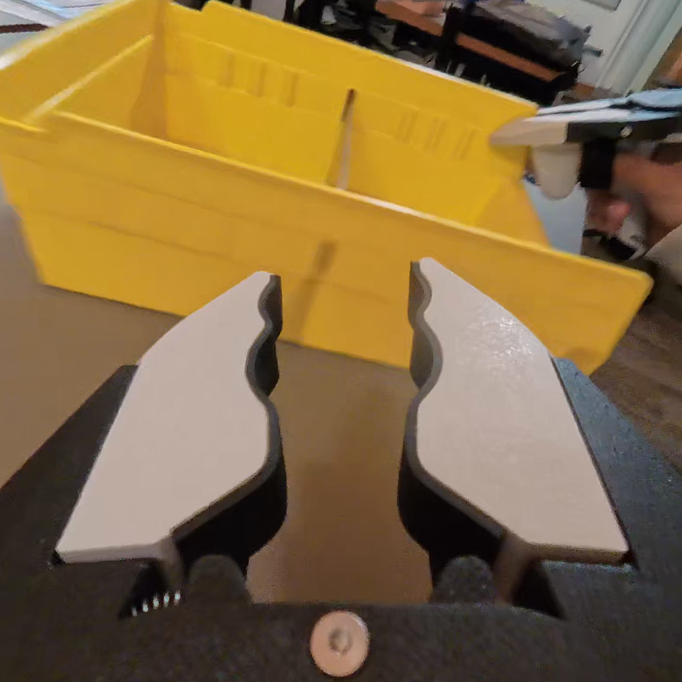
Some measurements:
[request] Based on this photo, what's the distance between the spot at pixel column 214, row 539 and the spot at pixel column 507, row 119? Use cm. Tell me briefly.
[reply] About 37.4 cm apart.
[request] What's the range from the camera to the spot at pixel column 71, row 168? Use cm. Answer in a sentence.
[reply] It's 18.7 cm away.
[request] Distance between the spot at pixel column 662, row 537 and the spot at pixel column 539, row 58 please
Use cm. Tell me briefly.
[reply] approx 178.2 cm
